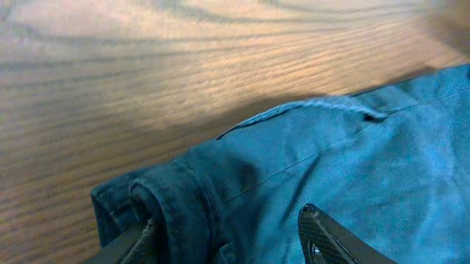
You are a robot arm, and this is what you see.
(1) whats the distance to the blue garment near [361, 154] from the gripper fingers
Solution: I estimate 106 millimetres.
